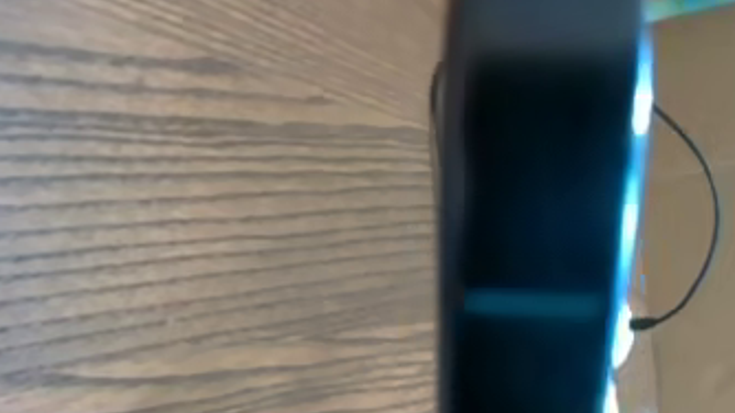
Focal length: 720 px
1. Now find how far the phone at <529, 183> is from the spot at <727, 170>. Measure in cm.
97.4 cm
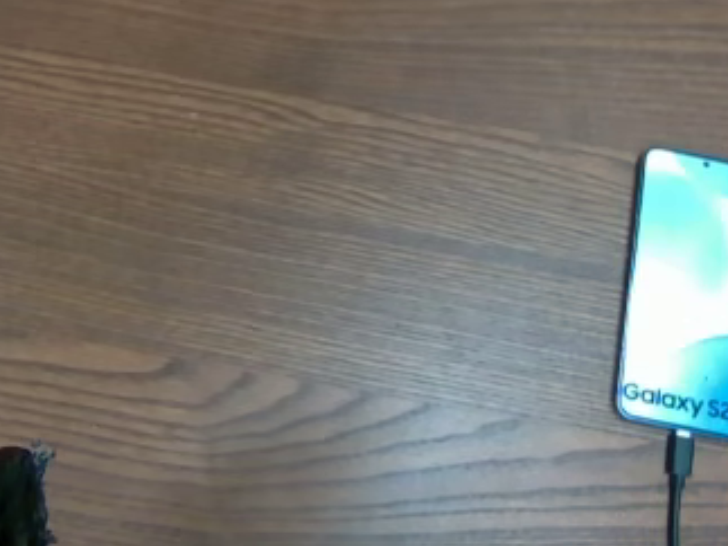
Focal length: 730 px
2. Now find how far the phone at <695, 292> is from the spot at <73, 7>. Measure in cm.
40.2 cm
